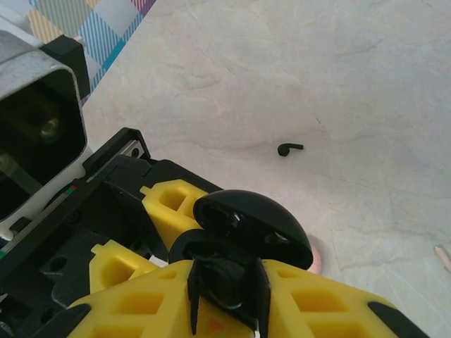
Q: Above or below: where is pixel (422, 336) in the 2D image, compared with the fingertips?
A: below
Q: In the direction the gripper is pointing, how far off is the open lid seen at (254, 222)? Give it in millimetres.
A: 15
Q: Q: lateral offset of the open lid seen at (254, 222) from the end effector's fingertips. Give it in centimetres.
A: right: 1.0
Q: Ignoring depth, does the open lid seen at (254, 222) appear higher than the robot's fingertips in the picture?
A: yes
